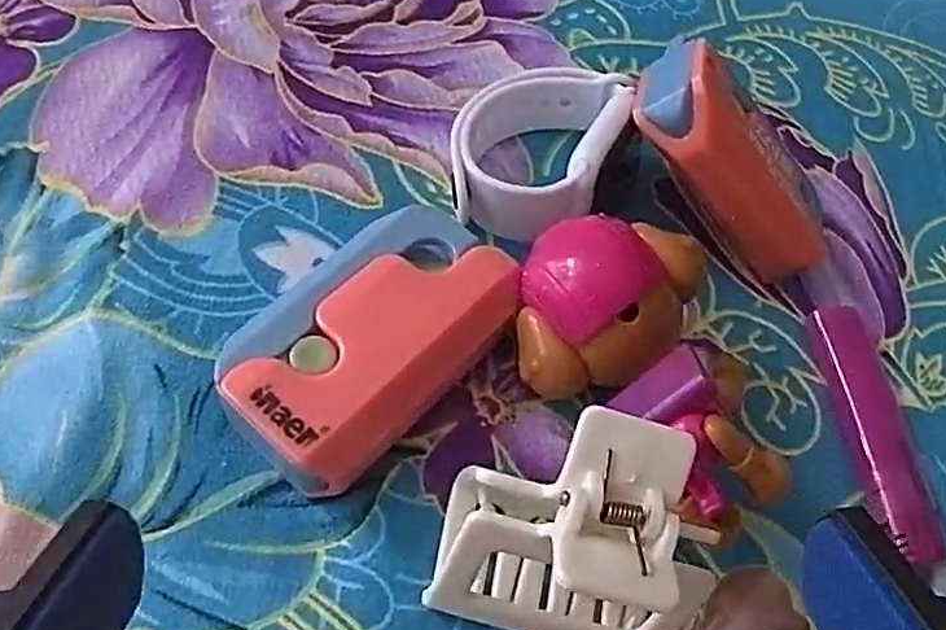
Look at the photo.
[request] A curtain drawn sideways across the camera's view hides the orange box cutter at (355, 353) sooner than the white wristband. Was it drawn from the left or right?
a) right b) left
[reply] b) left
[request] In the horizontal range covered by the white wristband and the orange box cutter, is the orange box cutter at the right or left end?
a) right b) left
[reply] b) left
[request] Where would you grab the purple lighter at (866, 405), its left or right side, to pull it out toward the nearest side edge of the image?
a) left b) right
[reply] b) right
